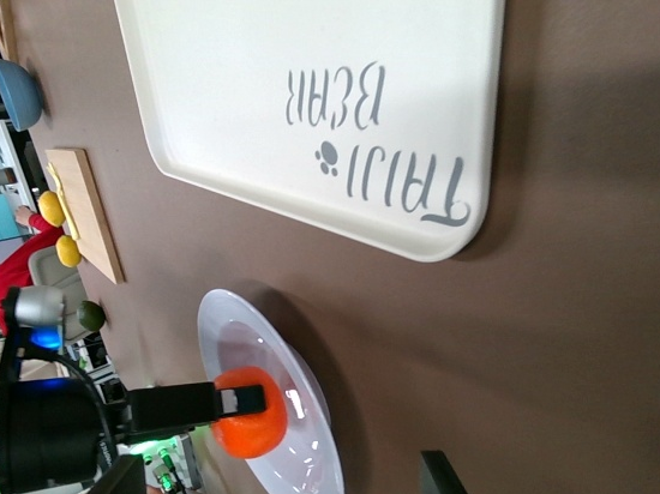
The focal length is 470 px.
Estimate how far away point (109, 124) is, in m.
0.60
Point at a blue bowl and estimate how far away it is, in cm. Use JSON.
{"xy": [19, 90], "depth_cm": 86.9}
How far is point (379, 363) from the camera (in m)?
0.29
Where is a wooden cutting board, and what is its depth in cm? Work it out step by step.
Pixel: (70, 161)
Edges: (65, 149), (109, 278)
Apparent size = √((109 − 65)² + (278 − 149)²) = 136 px
Actual size ≈ 24.0 cm
Depth = focal length × actual size / apparent size = 470 × 24.0 / 136 = 82.9 cm
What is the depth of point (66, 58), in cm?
65.7
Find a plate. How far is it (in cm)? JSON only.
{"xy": [303, 476], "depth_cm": 40.3}
